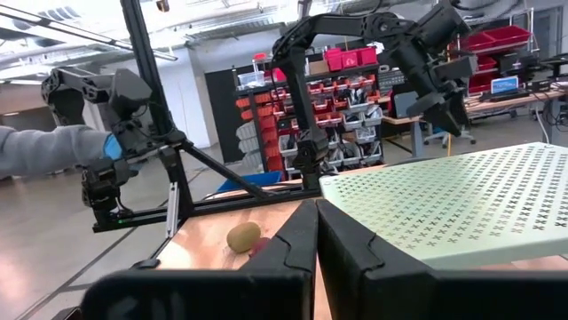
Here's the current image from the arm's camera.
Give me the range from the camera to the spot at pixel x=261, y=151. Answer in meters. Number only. 2.787
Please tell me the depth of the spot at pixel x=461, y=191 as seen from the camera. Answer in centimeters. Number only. 30.9
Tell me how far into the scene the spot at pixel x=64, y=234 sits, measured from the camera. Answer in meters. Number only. 3.203
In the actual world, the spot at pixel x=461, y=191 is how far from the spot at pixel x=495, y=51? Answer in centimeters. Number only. 474.2
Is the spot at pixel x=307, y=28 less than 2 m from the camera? yes
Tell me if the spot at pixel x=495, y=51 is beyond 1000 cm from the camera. no
